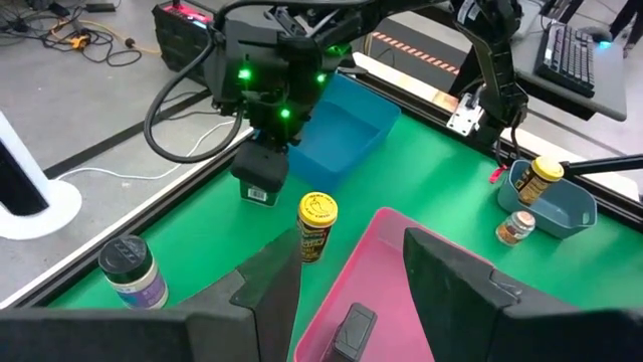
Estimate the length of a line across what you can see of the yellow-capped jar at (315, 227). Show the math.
Actual size ≈ 4.1 cm
Edges: (298, 227), (331, 227)
Apparent size = 331 − 298 = 33 px
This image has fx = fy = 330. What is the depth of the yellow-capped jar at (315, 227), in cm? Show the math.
Distance = focal length × actual size ÷ apparent size = 330 × 4.1 ÷ 33 = 41.0 cm
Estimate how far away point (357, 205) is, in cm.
56.5
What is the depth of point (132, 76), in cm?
204.5
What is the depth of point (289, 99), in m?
0.357
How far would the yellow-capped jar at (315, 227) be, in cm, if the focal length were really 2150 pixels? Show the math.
Distance = focal length × actual size ÷ apparent size = 2150 × 4.1 ÷ 33 = 267.1 cm
